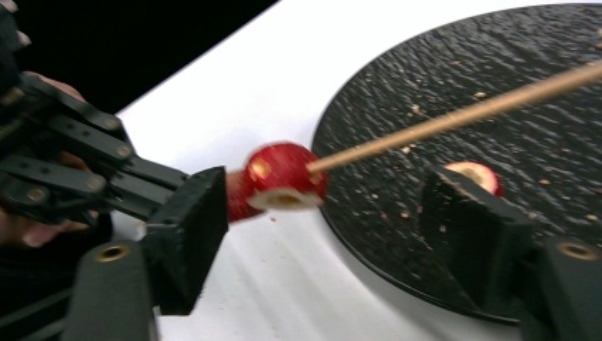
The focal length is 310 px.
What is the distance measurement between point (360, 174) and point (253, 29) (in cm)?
38.5

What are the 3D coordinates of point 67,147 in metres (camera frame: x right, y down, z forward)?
(-0.124, -0.012, 0.163)

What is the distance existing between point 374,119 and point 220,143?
15.7 cm

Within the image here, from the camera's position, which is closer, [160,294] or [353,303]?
[160,294]

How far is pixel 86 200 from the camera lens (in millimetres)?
140

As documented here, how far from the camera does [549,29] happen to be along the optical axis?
0.632ft

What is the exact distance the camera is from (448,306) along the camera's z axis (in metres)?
0.117

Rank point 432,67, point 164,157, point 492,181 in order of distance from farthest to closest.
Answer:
point 164,157 > point 432,67 > point 492,181

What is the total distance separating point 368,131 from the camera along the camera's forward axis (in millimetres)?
208

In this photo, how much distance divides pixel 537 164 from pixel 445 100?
0.070m

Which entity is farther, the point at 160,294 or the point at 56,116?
the point at 56,116

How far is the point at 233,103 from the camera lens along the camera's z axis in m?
0.345

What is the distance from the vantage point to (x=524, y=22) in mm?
203

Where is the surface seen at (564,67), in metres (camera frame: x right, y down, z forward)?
(0.151, -0.059, 0.177)

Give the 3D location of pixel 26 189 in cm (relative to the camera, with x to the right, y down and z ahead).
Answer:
(-12.1, 0.8, 13.5)

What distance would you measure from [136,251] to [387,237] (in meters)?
0.118

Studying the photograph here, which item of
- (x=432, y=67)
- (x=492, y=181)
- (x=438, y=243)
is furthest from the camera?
(x=432, y=67)

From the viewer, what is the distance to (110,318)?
0.153 ft

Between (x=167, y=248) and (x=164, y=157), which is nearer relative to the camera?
(x=167, y=248)

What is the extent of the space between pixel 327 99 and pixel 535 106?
0.499 feet

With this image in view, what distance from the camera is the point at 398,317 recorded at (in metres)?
0.143

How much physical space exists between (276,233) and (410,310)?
0.093 metres

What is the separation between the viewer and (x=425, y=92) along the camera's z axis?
212mm
